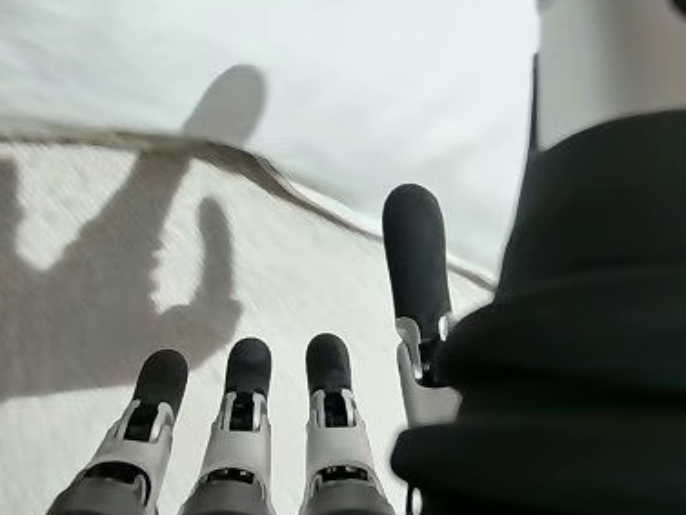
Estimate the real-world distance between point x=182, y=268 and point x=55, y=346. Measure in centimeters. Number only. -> 4.9
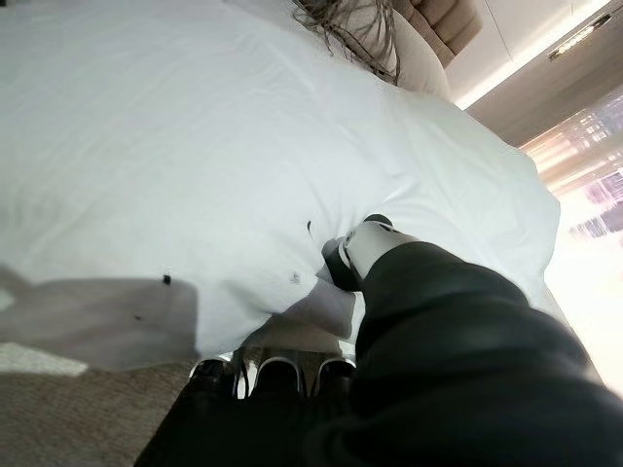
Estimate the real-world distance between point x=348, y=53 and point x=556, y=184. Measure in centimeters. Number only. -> 208.8
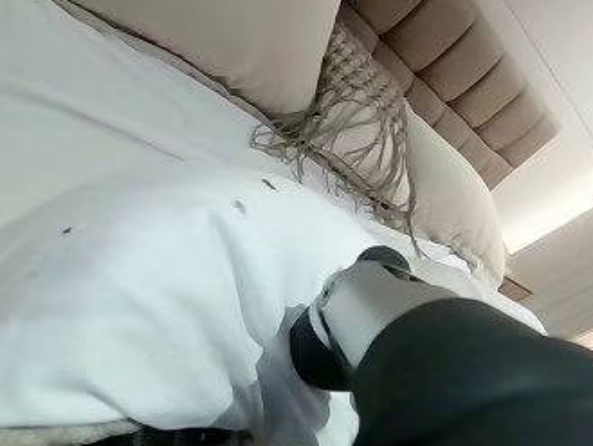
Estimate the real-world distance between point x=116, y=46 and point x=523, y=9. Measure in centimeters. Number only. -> 136.1
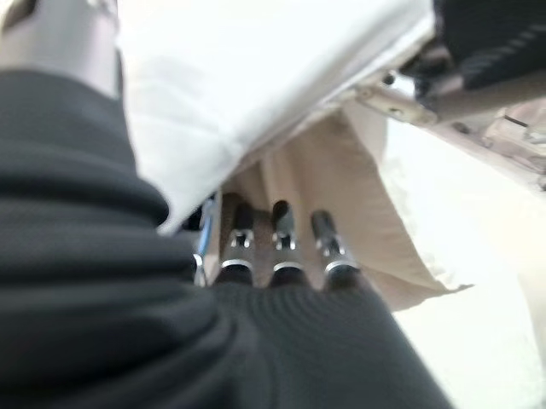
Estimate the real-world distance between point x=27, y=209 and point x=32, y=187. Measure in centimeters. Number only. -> 0.4
